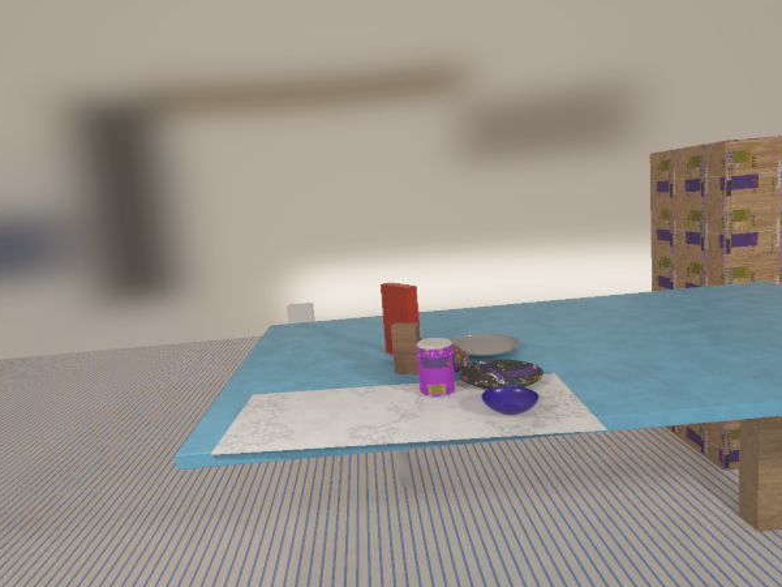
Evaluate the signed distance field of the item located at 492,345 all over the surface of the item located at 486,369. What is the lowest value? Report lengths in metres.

approx. 0.049 m

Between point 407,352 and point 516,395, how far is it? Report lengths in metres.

approx. 0.301 m

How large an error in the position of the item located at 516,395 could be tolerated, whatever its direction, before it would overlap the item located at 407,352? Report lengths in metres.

approx. 0.241 m

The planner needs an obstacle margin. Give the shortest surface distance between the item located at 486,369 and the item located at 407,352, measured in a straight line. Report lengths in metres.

approx. 0.100 m

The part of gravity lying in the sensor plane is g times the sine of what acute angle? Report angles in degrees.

approx. 80 degrees

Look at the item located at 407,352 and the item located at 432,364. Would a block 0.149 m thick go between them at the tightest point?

no

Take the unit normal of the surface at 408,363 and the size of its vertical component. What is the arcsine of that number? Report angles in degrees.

approx. 0 degrees

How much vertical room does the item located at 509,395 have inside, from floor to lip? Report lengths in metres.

approx. 0.027 m

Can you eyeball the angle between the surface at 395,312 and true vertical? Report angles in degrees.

approx. 0 degrees

